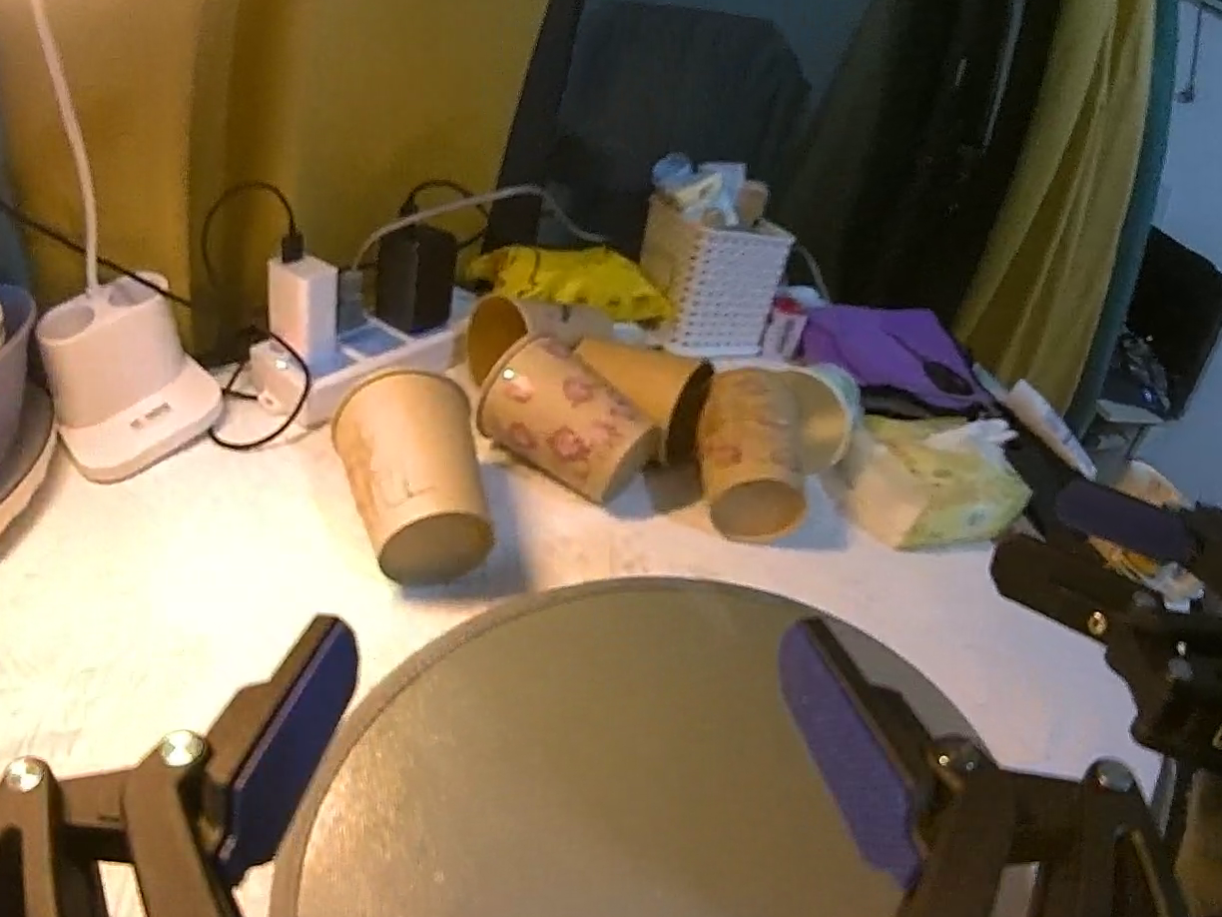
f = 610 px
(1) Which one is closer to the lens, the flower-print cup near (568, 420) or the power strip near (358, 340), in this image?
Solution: The flower-print cup
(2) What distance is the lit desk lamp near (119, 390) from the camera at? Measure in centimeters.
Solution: Approximately 28.8 cm
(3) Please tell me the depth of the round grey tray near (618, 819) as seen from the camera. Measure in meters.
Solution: Approximately 0.194 m
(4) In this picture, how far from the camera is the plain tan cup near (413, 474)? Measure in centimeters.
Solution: Approximately 24.8 cm
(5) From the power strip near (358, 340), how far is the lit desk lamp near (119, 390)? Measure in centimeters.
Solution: Approximately 16.1 cm
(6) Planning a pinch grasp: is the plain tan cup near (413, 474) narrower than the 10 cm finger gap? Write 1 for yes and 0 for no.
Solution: 1
